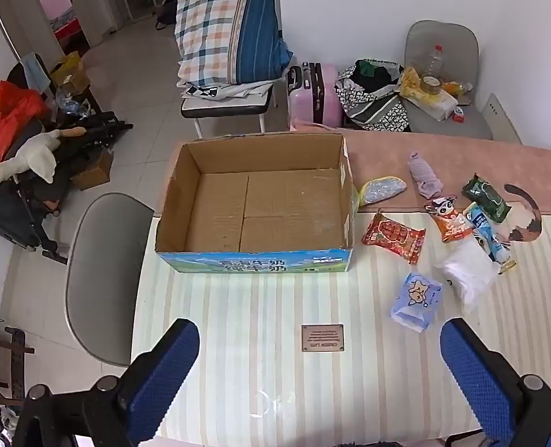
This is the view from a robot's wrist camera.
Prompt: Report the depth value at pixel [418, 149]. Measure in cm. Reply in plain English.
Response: It's 64.7 centimeters away.

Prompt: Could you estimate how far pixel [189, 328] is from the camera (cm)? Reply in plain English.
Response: Depth: 10.7 centimeters.

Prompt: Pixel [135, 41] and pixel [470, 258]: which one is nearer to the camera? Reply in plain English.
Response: Pixel [470, 258] is the nearer one.

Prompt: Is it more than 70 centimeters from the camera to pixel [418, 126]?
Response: Yes

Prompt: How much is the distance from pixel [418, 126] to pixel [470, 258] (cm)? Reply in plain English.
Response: I get 81.3 centimeters.

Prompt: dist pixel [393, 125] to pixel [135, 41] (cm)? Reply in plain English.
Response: About 346.9 centimeters, straight-line.

